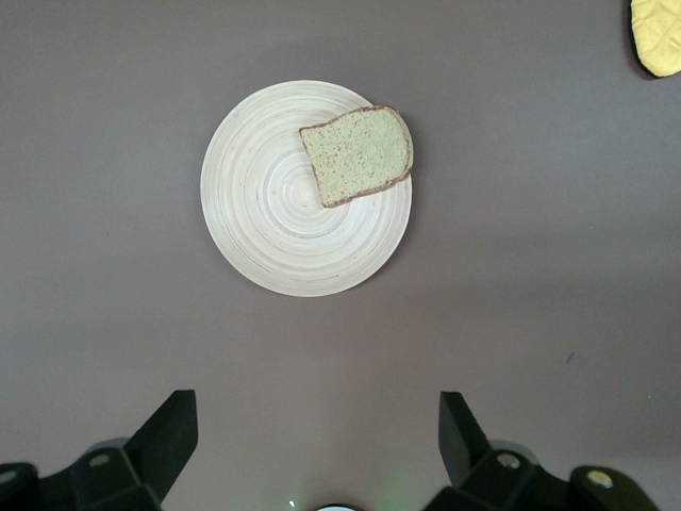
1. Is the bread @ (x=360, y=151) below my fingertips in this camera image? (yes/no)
no
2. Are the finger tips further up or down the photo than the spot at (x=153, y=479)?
up
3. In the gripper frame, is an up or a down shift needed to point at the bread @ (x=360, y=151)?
up
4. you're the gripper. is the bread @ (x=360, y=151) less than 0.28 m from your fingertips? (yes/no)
no
